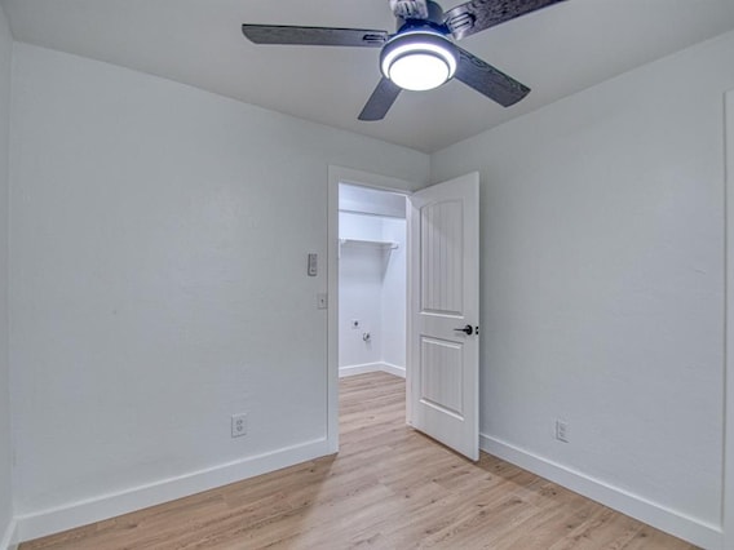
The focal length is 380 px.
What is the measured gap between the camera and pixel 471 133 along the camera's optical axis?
9.51 feet

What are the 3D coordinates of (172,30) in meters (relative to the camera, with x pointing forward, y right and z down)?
(1.79, -0.90, -1.13)

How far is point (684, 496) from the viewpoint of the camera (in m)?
1.79

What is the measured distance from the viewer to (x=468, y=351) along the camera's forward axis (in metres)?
2.67

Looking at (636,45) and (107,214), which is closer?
(636,45)

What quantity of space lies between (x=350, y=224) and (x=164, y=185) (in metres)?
3.00

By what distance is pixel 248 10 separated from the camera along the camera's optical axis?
5.37 feet

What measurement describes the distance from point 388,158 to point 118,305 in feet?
7.05

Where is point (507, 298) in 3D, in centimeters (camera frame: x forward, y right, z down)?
(269, 103, 17)

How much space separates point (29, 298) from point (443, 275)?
2455 millimetres

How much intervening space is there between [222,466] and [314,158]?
214 centimetres

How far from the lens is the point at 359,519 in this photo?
201 centimetres

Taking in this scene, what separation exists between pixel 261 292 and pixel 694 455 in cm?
255

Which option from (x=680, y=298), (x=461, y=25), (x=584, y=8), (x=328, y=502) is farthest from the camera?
(x=328, y=502)

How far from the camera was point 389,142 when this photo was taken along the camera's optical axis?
10.1 ft

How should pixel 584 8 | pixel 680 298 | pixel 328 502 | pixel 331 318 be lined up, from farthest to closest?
pixel 331 318
pixel 328 502
pixel 680 298
pixel 584 8

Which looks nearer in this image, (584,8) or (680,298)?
(584,8)

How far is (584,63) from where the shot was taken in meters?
1.94

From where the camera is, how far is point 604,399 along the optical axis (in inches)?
83.2

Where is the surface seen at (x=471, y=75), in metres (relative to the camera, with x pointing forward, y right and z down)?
(1.47, 0.42, -0.79)

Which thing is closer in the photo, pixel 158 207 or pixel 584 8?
pixel 584 8

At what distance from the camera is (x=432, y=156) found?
3.36 meters

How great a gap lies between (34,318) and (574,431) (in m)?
3.02
